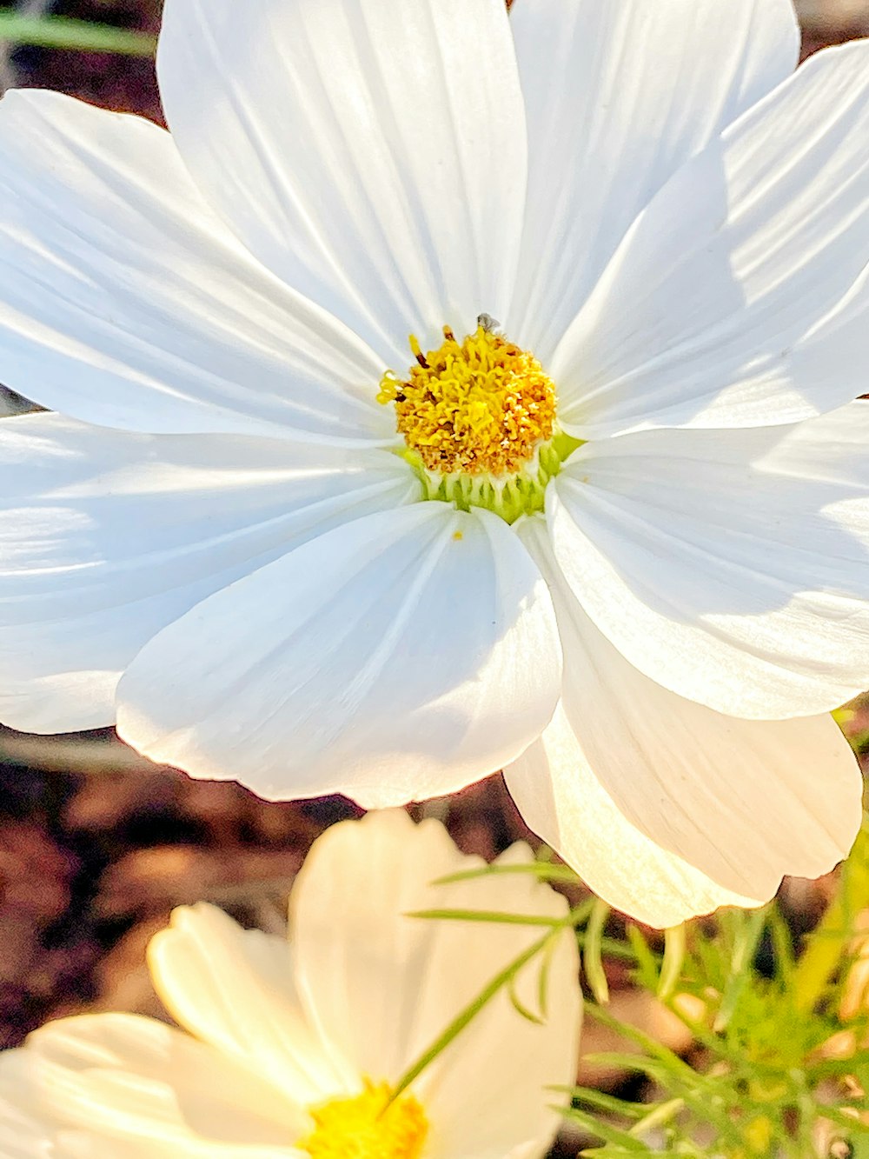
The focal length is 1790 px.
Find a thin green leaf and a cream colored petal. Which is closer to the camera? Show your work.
Thin green leaf: pixel (469, 1013), depth ≈ 15.0 cm
Cream colored petal: pixel (152, 1089), depth ≈ 17.5 cm
Comparison: 15.0 < 17.5
Closer: thin green leaf
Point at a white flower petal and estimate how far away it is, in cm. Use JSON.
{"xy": [358, 663], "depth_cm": 12.5}
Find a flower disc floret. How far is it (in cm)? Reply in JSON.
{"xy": [473, 404], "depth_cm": 13.2}
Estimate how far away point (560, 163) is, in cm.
13.1
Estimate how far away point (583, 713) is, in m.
0.13
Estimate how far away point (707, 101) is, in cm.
12.6
